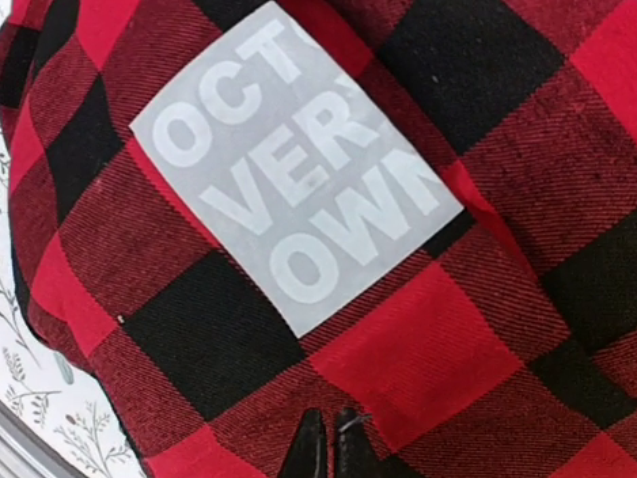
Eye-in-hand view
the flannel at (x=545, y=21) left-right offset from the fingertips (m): right: 0.048
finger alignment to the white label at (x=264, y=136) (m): left: 0.015, then up: 0.052
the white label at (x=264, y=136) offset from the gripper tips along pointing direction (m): 0.042
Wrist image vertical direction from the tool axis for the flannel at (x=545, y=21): up
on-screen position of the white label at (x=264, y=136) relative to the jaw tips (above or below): above
